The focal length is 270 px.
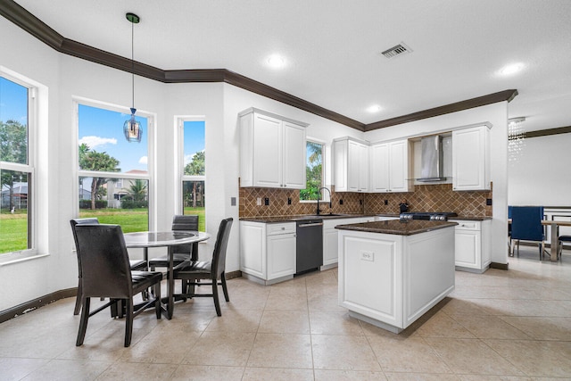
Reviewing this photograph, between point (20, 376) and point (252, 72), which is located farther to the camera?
point (252, 72)

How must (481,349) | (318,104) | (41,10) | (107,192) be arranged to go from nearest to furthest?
(481,349) → (41,10) → (107,192) → (318,104)

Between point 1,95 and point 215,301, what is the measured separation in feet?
9.20

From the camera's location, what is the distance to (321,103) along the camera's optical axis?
4.85 m

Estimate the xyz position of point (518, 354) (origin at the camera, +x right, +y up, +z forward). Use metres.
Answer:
(1.65, -1.16, 1.91)

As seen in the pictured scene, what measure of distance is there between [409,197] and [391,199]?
40cm

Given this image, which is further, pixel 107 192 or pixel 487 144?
pixel 487 144

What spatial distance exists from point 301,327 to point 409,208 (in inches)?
158

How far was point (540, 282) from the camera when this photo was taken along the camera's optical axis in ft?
11.8

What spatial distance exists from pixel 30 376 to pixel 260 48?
11.1 feet

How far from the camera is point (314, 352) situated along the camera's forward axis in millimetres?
1950

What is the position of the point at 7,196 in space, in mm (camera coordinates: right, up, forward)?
(-2658, -60, 2580)

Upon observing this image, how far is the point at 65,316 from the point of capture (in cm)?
251

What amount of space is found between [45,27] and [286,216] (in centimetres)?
360

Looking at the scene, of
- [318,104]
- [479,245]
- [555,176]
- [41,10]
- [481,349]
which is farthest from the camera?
[555,176]

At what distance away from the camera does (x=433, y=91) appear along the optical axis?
4277 millimetres

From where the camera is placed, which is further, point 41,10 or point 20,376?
point 41,10

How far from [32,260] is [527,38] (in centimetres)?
556

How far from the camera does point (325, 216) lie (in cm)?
449

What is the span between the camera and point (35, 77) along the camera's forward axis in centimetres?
269

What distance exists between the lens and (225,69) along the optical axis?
11.8 feet

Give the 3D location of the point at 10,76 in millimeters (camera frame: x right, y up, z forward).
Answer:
(-2638, 1095, 2586)

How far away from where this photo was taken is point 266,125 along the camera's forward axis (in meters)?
3.81
